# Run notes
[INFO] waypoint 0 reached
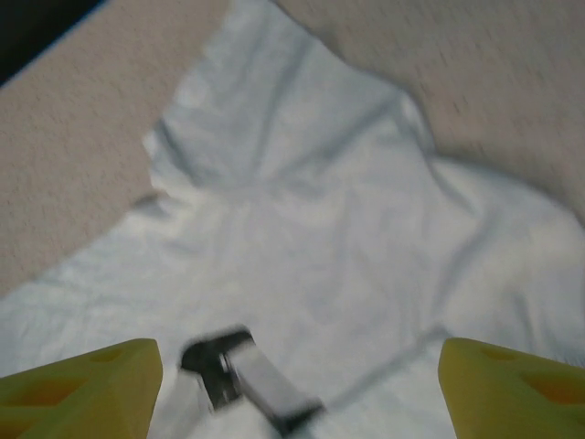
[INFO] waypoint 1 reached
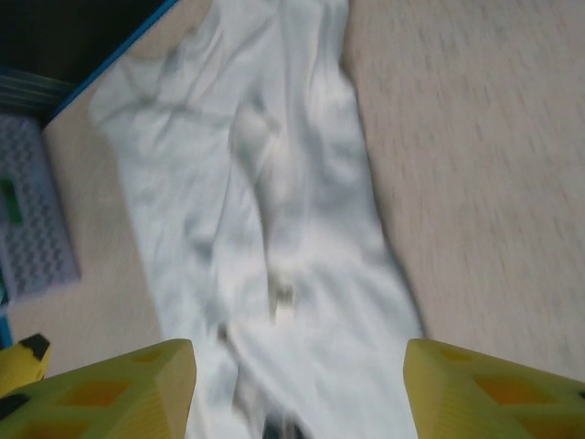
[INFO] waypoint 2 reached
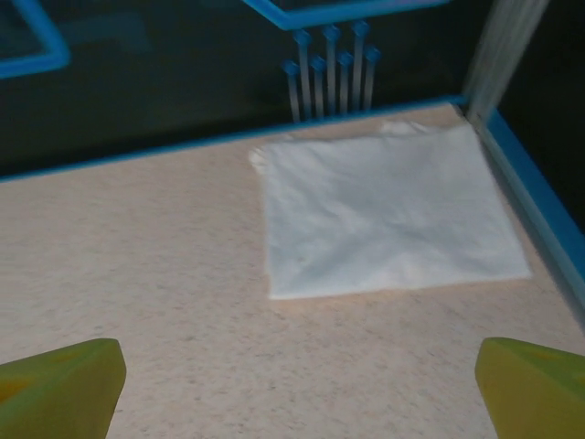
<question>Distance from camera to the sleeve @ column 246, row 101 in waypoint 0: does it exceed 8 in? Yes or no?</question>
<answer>yes</answer>
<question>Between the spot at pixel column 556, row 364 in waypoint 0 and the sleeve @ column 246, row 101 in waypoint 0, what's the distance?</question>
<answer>11.3 in</answer>
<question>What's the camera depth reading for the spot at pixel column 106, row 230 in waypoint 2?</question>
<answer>18.3 in</answer>
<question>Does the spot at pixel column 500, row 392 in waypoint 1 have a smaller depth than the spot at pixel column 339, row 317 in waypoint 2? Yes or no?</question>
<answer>yes</answer>
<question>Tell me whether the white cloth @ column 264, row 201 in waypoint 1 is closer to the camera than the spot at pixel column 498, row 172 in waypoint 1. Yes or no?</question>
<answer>no</answer>
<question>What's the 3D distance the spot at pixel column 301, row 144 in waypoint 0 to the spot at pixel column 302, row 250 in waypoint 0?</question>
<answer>3.3 in</answer>
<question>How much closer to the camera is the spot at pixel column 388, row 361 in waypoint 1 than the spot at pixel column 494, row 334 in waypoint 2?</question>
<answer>3.9 in</answer>
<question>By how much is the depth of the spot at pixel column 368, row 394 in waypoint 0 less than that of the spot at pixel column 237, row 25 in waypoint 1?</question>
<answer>1.7 in</answer>
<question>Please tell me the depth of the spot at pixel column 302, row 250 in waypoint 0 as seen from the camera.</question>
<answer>11.0 in</answer>
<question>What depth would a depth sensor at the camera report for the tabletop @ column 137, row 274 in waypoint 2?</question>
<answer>16.8 in</answer>
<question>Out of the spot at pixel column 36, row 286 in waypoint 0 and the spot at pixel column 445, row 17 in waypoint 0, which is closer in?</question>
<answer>the spot at pixel column 445, row 17 in waypoint 0</answer>
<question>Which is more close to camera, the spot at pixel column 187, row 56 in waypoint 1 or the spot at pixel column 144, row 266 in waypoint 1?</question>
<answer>the spot at pixel column 187, row 56 in waypoint 1</answer>
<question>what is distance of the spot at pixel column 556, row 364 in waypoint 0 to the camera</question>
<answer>2.9 in</answer>
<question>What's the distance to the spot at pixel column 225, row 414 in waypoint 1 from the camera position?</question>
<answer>14.0 in</answer>
